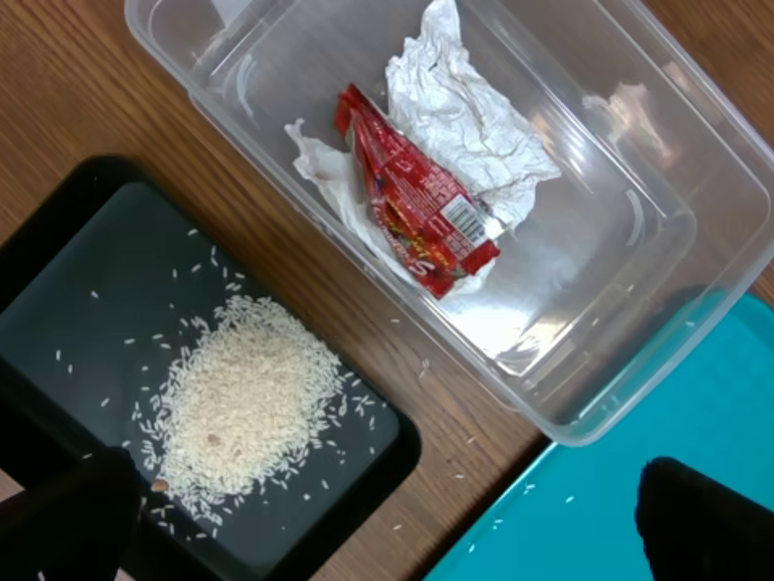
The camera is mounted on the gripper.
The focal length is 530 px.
Right now, the black tray at (104, 242) is 31.4 centimeters from the gripper tips.
Along where the gripper points, the separation between its tips and the red wrapper at (429, 217) is 23.2 centimeters.
In the photo, the red wrapper at (429, 217) is found to the right of the gripper.
